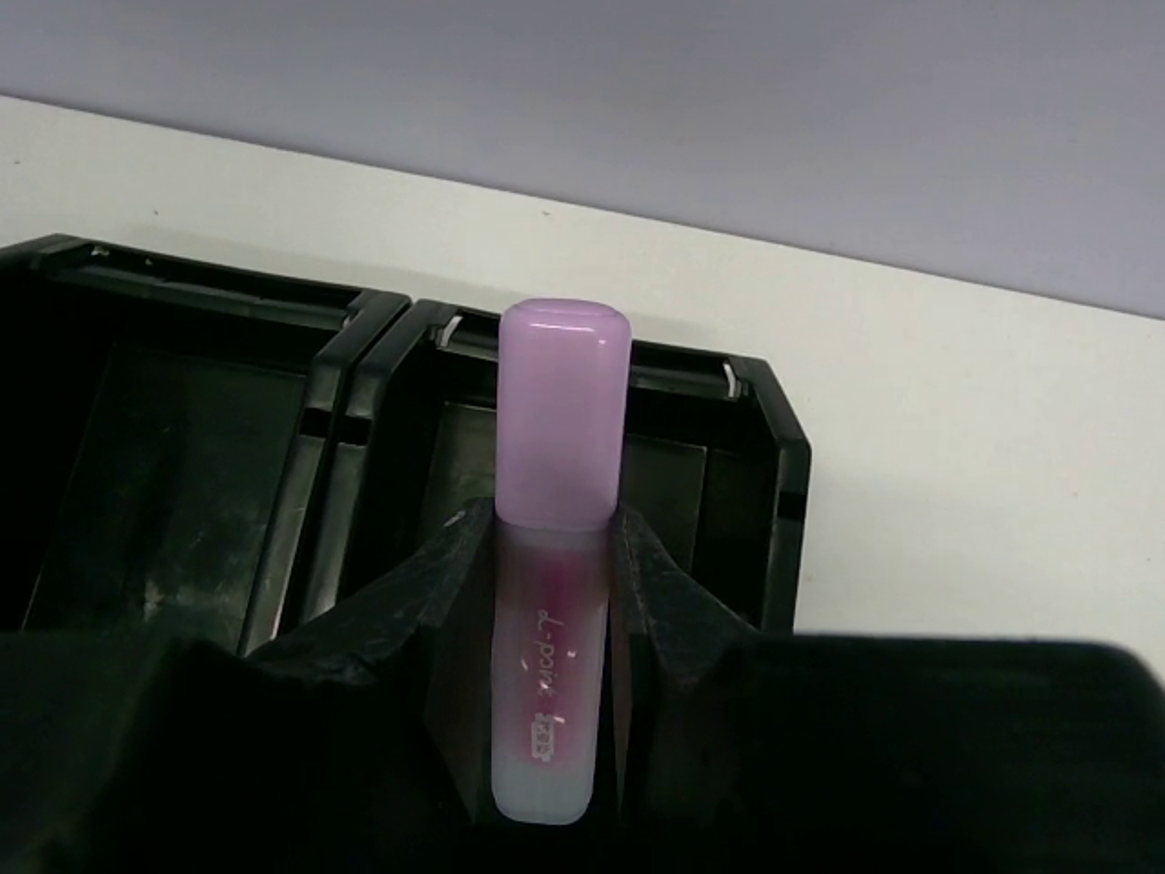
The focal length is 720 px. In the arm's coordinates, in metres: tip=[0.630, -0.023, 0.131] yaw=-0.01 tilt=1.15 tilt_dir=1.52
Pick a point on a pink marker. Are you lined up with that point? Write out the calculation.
Pink marker: pixel (565, 350)
Spot straight below the gripper: (553, 523)
Gap right in the image ≈ 0.001 m
Gap up in the image ≈ 0.028 m
Image right, in the arm's axes = (cos(yaw), sin(yaw)) = (cos(-0.01), sin(-0.01)) = (1.000, -0.010)
Image up, in the arm's axes = (-sin(yaw), cos(yaw)) = (0.010, 1.000)
Move = gap right * image right + gap up * image up = 0.001 * (1.000, -0.010) + 0.028 * (0.010, 1.000) = (0.001, 0.028) m
Target = tip + move = (0.630, -0.023) + (0.001, 0.028) = (0.631, 0.005) m
Distance to move = sqrt(0.001^2 + 0.028^2) = 0.028 m
Lined up (within 0.02 m)? 0.028 >= 0.02, so no
